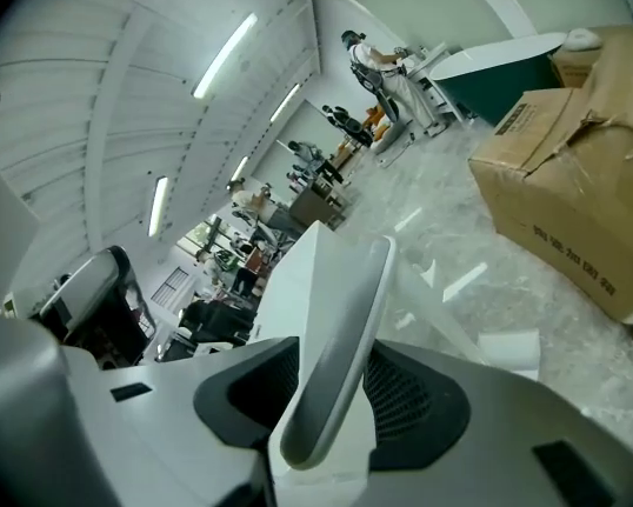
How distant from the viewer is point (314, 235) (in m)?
1.193

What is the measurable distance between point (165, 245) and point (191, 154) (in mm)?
2333

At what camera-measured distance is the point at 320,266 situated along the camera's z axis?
3.050ft

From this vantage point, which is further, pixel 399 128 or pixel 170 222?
pixel 170 222

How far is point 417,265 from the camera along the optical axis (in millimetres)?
1024

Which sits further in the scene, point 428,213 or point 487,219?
point 428,213

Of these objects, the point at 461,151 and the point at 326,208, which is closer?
the point at 461,151

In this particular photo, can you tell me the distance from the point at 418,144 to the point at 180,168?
3938mm

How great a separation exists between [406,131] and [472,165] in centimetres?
299.3

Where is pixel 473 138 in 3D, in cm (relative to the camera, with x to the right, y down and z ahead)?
(139.5, -104.7, 107.9)

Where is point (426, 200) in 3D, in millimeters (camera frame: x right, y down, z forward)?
(897, -436, 1268)

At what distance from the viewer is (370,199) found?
2227 mm

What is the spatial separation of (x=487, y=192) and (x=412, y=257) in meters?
0.639

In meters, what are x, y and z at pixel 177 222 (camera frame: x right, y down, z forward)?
(-3.383, -0.724, 3.720)

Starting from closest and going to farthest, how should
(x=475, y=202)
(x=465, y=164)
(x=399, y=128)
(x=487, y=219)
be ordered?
1. (x=487, y=219)
2. (x=475, y=202)
3. (x=465, y=164)
4. (x=399, y=128)

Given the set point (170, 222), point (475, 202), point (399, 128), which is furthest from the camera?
point (170, 222)

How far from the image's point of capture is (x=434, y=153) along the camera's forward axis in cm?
151.2

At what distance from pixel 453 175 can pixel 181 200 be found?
4.693 m

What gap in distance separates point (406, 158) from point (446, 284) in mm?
1954

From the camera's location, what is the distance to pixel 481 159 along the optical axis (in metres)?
0.441

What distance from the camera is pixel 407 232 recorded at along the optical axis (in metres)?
1.269

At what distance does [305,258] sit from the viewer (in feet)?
3.564

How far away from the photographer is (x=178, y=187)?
117.46 inches
